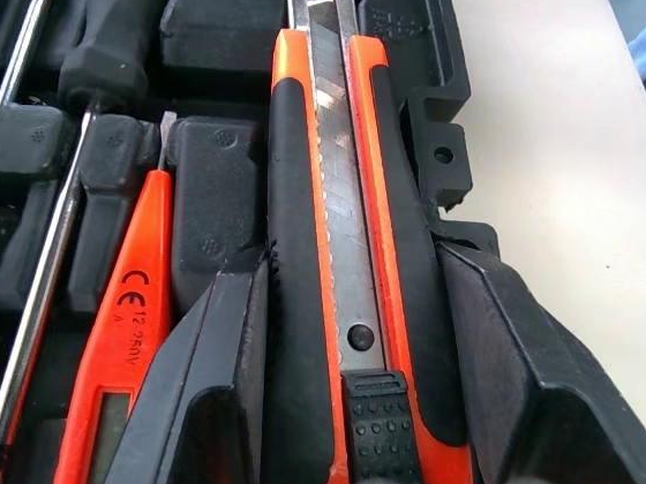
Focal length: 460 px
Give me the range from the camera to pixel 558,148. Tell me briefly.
0.159 m from the camera.
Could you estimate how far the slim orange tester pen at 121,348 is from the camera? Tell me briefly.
It's 0.091 m away.
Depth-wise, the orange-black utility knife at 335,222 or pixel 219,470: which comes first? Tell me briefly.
That's pixel 219,470.
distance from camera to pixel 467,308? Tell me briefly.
Looks like 0.079 m.
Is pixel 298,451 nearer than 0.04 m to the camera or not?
No.
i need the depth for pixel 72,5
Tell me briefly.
Close to 0.131 m.
